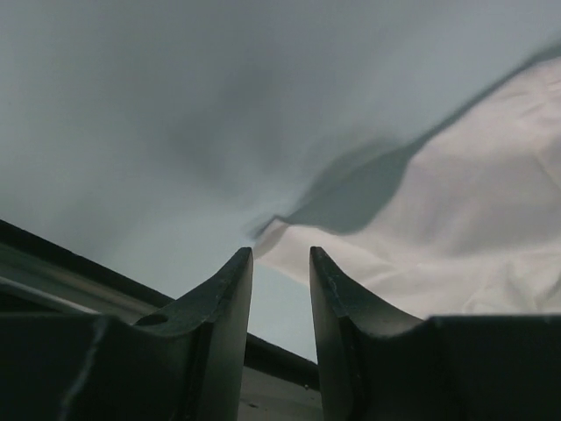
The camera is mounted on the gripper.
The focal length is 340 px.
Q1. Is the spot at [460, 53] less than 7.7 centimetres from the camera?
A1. no

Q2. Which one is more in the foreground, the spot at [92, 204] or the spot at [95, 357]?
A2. the spot at [95, 357]

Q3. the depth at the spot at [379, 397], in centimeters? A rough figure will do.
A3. 5 centimetres

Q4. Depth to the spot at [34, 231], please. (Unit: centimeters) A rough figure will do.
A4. 16 centimetres

